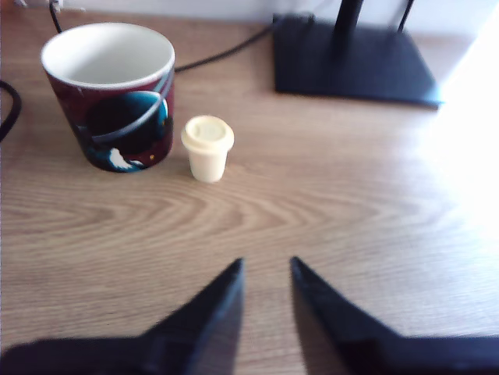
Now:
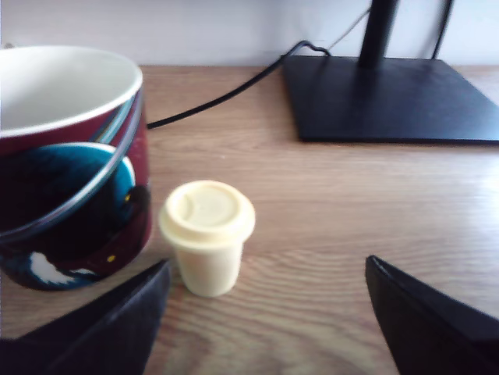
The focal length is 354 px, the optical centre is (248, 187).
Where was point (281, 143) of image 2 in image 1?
[262, 92]
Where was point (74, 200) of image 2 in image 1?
[138, 121]
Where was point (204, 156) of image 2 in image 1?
[207, 98]
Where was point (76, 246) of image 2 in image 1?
[136, 147]
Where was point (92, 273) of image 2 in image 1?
[141, 163]
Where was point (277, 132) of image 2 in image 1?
[261, 83]
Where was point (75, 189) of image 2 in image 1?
[139, 115]
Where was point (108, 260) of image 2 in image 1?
[150, 157]
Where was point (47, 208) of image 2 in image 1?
[125, 125]
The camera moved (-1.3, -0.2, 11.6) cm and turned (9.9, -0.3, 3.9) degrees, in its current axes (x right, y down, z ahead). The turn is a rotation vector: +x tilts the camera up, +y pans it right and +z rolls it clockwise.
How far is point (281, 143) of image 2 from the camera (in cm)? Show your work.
Same point in image 1: (262, 92)
Lens distortion: small
With the camera's turn undone = (262, 92) rotated by (-9.9, 0.3, -3.9) degrees = (259, 154)
Parallax in x = 259 − 281 = -22 px
Pixels from centre = 259 − 248 = 11 px
Depth = (focal length × move right − pixels from centre × move ahead) ÷ parallax = (354 × (-1.3) − 11 × 11.6) ÷ (-22) = (-460.2 − 127.6) ÷ (-22) = -587.8 ÷ (-22) = 26.7 cm
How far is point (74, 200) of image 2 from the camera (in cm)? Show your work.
Same point in image 1: (138, 121)
Lens distortion: small
With the camera's turn undone = (138, 121) rotated by (-9.9, 0.3, -3.9) degrees = (140, 190)
Parallax in x = 140 − 74 = 66 px
Pixels from centre = 140 − 248 = -108 px
Depth = (focal length × move right − pixels from centre × move ahead) ÷ parallax = (354 × (-1.3) − (-108) × 11.6) ÷ 66 = (-460.2 − (-1252.8)) ÷ 66 = 792.6 ÷ 66 = 12.0 cm
